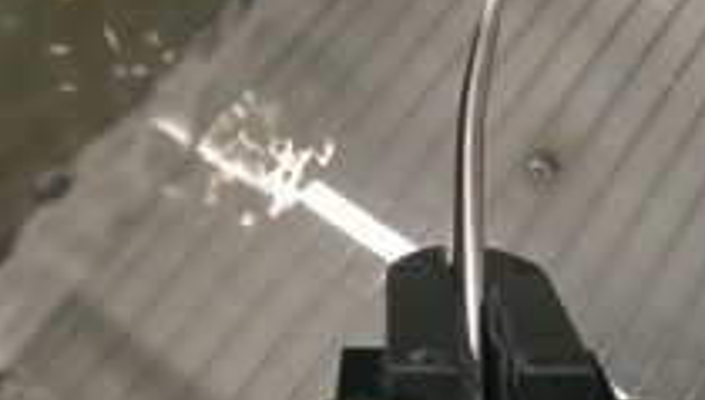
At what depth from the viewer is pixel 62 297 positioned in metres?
0.176

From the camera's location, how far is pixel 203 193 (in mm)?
184

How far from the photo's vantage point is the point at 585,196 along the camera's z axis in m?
0.177

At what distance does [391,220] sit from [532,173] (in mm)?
37

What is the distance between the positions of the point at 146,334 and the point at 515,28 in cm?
12.3

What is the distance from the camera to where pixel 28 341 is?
0.564 feet

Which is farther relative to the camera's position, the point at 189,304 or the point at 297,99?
the point at 297,99

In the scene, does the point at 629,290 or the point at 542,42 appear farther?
the point at 542,42

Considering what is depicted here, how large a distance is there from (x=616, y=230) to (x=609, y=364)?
0.108 feet

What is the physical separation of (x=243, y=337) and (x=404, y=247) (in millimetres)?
43

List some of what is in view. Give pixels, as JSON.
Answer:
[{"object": "fork", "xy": [478, 152]}]

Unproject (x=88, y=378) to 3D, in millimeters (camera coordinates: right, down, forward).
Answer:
(-60, 41, 167)

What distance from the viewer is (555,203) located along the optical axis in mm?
176

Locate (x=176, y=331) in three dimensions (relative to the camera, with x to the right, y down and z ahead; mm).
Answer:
(-41, 31, 170)

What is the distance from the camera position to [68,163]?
0.186m

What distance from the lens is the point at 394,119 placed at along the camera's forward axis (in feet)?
0.619

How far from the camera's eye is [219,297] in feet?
0.567
